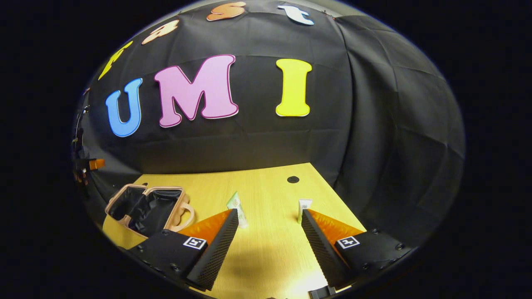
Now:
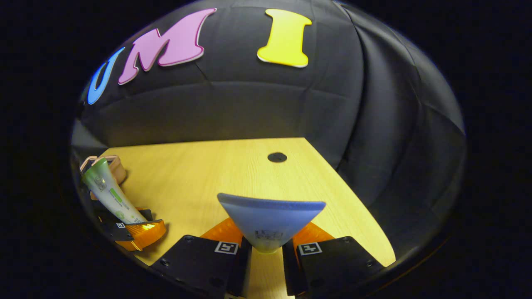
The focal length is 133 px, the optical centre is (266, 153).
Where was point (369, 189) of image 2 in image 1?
[362, 194]
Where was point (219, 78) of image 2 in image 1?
[251, 130]
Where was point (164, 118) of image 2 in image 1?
[209, 156]
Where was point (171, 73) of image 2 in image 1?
[214, 123]
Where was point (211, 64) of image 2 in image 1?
[244, 118]
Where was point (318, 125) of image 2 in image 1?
[318, 153]
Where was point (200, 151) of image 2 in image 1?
[241, 178]
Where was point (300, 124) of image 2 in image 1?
[306, 153]
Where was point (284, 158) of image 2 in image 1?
[297, 179]
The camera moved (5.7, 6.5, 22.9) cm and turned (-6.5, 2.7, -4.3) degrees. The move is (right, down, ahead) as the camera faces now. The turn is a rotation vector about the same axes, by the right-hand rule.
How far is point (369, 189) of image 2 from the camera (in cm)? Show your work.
In image 1: (362, 194)
Lens distortion: too large to triangulate
Estimated depth: about 46.5 cm
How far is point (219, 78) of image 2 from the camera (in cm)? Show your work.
In image 1: (251, 130)
Lens distortion: too large to triangulate
Estimated depth: about 31.3 cm
